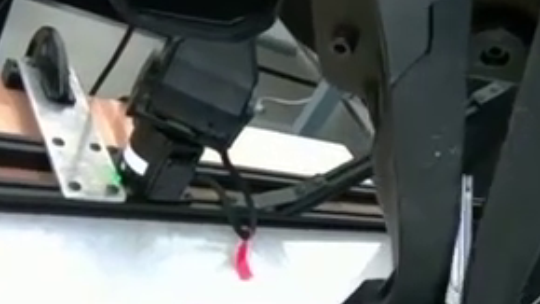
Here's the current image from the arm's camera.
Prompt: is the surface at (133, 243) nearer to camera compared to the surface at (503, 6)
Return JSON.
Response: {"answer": false}

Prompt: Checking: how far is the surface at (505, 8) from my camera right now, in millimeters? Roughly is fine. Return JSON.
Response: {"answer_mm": 116}

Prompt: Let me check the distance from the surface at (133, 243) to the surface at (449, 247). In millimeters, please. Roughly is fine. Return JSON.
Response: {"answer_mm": 457}

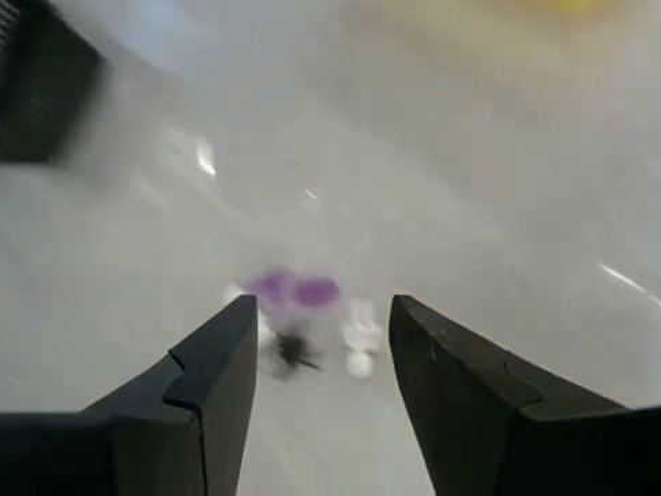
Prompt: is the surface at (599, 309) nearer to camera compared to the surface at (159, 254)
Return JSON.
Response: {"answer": true}

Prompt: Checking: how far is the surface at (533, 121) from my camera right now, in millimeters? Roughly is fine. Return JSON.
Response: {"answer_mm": 198}

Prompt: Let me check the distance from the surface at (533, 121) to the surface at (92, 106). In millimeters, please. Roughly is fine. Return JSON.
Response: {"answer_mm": 267}

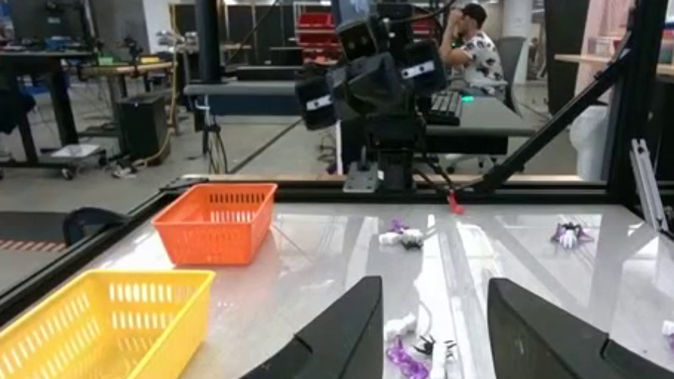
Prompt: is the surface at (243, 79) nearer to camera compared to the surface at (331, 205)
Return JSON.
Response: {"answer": false}

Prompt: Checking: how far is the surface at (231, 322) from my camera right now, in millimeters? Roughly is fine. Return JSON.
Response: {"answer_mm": 440}

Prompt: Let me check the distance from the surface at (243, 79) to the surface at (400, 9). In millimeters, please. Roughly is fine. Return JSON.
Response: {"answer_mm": 741}

